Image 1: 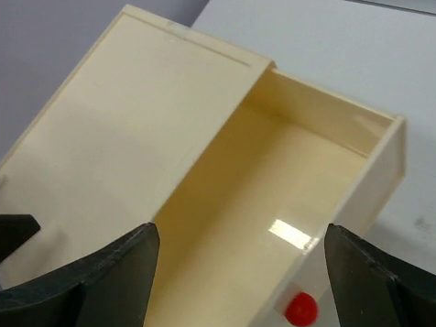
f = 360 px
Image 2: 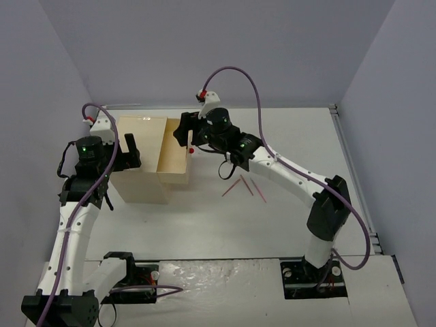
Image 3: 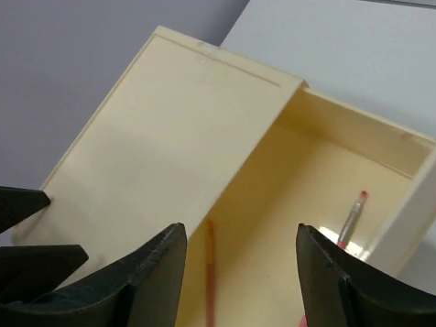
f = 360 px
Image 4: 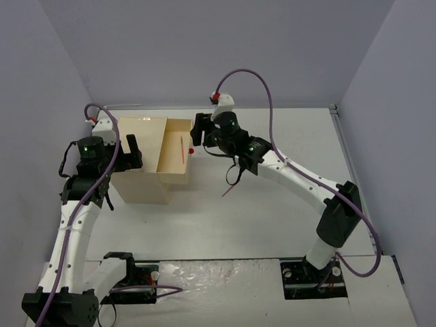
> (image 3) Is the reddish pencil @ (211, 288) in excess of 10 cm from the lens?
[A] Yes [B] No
A
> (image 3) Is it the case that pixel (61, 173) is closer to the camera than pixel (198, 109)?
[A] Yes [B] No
B
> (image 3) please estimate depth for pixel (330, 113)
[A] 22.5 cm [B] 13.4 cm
A
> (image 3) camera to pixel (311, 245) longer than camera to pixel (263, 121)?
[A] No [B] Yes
A
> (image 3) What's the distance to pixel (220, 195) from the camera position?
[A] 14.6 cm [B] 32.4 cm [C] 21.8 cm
C
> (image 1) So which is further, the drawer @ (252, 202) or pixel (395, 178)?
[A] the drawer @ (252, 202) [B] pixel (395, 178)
A
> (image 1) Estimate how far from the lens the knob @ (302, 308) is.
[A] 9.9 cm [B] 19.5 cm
B
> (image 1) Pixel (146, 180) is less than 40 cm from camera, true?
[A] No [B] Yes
B
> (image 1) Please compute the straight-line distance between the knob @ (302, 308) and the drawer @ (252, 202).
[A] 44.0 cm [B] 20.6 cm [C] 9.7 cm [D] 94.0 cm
C
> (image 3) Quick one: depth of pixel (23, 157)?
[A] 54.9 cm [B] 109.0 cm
A
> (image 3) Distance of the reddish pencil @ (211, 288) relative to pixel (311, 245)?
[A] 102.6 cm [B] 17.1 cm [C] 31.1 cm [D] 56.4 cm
B
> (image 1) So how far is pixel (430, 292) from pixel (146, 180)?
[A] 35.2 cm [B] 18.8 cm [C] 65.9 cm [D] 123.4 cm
B
